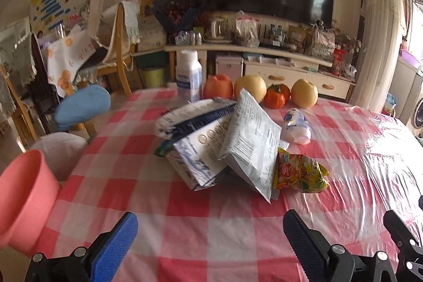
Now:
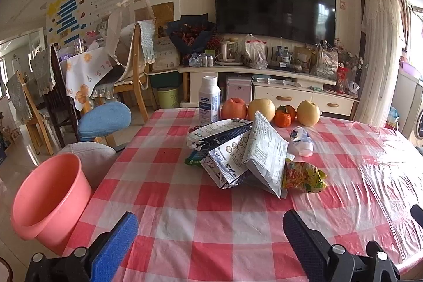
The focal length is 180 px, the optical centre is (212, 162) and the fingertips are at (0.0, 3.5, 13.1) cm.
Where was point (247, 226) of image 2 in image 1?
[226, 237]
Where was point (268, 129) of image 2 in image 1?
[256, 112]
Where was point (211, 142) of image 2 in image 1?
[184, 128]
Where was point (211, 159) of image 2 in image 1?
[178, 153]
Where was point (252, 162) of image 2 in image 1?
[232, 158]
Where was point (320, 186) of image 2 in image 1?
[321, 186]
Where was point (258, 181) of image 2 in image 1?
[241, 180]
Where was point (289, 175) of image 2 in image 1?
[282, 171]
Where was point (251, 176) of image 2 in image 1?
[234, 171]
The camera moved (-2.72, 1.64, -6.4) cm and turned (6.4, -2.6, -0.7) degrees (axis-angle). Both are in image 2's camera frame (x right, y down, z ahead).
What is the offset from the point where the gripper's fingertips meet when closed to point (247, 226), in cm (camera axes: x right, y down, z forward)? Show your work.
Same point in image 1: (226, 237)
Lens distortion: small
Corrected for the turn = (226, 237) rotated by (-6.4, 2.6, 0.7) degrees = (234, 263)
Shift in y = 263 - 226 = 37 px
Pixels from centre = 263 - 162 = 101 px
Depth = (focal length · move down - pixels from centre · move ahead) / shift = (180 · 1.64 - 101 · (-6.4)) / 37 = (295.2 - (-646.4)) / 37 = 941.6 / 37 = 25.4 cm
Right of the camera ≈ 5.3 cm
Down from the camera ≈ 9.6 cm
From the fingertips = (right, down, depth) - fingertips = (5.3, 9.6, 25.4) - (0.0, 3.5, 13.1) = (5.3, 6.1, 12.3) cm
Would the fingertips close on that exact spot? no
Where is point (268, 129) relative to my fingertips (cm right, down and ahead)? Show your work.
Same point in image 1: (256, 112)
Lens distortion: small
Corrected for the turn = (256, 112) rotated by (-6.4, 2.6, 0.7) degrees = (264, 133)
Shift in x = 264 - 268 = -4 px, too small to triangulate
Depth ≈ 31.2 cm
Right of the camera ≈ 10.2 cm
Down from the camera ≈ -6.0 cm
From the fingertips = (right, down, depth) - fingertips = (10.2, -6.0, 31.2) - (0.0, 3.5, 13.1) = (10.2, -9.5, 18.1) cm
Would the fingertips close on that exact spot? no
